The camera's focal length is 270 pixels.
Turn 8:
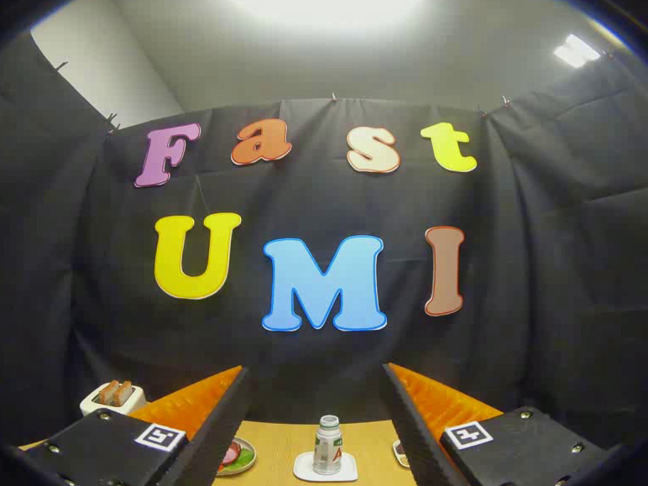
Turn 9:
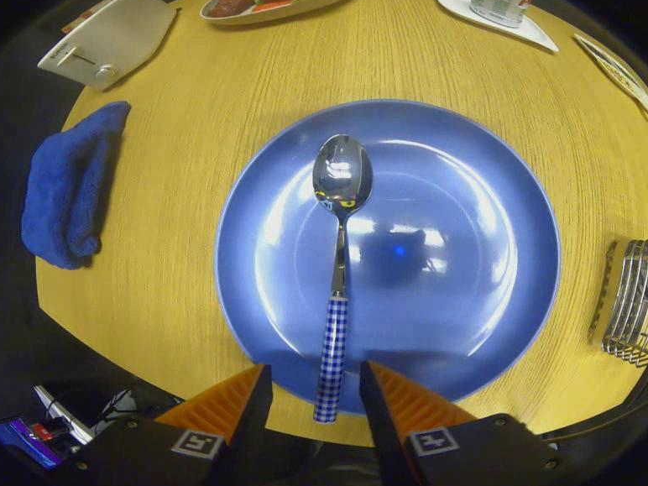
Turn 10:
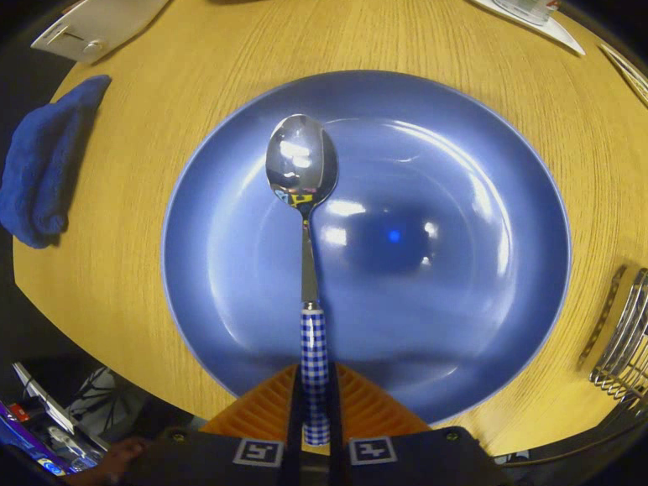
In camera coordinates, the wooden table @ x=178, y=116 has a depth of one hundred sixty-one millimetres.
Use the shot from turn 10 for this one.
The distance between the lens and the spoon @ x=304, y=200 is one hundred thirty-seven millimetres.
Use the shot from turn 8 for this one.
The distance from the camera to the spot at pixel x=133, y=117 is one thousand two hundred forty-four millimetres.
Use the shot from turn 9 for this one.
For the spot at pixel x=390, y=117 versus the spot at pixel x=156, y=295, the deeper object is the spot at pixel x=156, y=295.
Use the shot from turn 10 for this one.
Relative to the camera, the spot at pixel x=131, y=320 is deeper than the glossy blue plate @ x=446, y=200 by forty-nine millimetres.
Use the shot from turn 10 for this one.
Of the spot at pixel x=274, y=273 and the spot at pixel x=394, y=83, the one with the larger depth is the spot at pixel x=274, y=273.
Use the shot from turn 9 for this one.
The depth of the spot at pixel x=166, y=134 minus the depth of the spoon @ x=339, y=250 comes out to forty-eight millimetres.
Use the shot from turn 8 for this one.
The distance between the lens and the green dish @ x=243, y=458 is three hundred ninety-eight millimetres.
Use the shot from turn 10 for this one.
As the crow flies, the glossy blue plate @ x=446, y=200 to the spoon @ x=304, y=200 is seventy-two millimetres.
